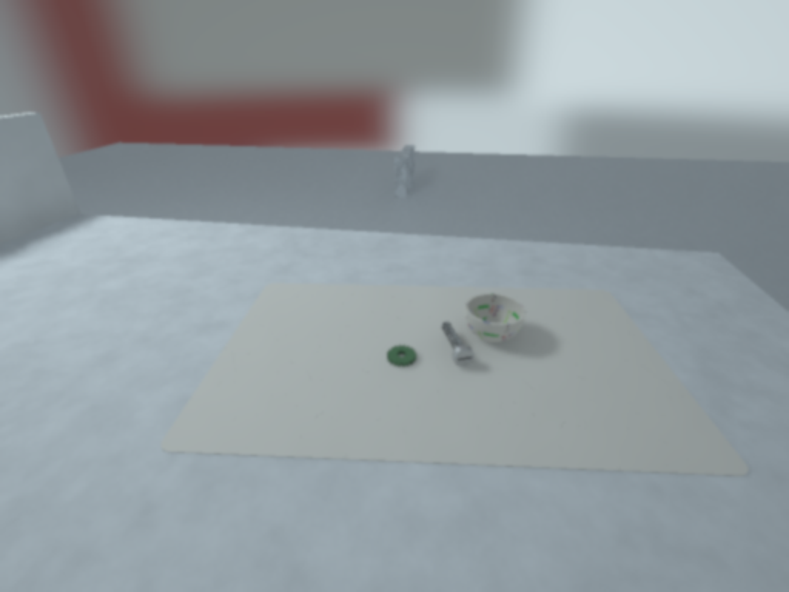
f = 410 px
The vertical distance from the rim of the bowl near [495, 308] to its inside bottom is 4.2cm.
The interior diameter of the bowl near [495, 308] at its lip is 8.1cm.
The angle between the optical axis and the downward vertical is 60°.
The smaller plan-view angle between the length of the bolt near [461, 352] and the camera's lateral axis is 78°.
